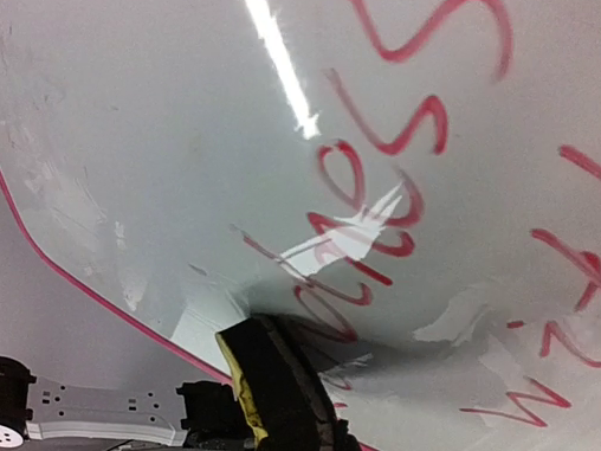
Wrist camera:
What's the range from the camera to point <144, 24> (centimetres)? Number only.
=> 7.5
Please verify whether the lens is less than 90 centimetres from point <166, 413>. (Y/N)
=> Y.
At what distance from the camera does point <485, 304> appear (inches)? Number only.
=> 3.1
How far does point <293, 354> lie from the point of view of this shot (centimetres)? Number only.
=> 10.6
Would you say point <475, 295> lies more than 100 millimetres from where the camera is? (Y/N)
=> N.
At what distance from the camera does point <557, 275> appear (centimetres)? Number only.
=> 6.5
